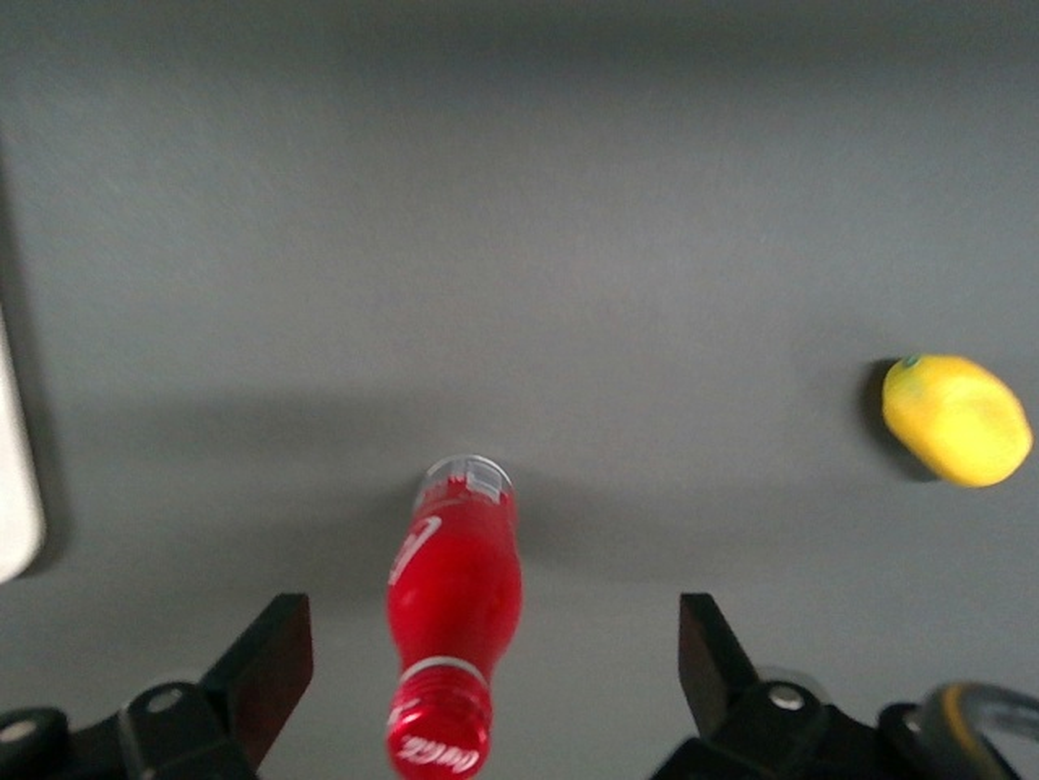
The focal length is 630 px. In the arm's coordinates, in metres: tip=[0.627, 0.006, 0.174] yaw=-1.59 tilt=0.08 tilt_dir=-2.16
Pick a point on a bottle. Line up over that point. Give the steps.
Bottle: pixel (455, 603)
Going straight down, the gripper lands at: (487, 438)
Gap right in the picture ~ -0.011 m
Gap up in the picture ~ -0.020 m
Picture right, in the arm's axes = (cos(yaw), sin(yaw)) = (cos(-1.59), sin(-1.59)) = (-0.019, -1.000)
Picture up, in the arm's axes = (-sin(yaw), cos(yaw)) = (1.000, -0.019)
Move = gap right * picture right + gap up * picture up = -0.011 * (-0.019, -1.000) + (-0.020) * (1.000, -0.019) = (-0.020, 0.011) m
Goal = tip + move = (0.627, 0.006) + (-0.020, 0.011) = (0.607, 0.017) m
Length of the move = sqrt((-0.020)**2 + 0.011**2) = 0.023 m
Lined up already (within 0.02 m)? 0.023 >= 0.02, so no
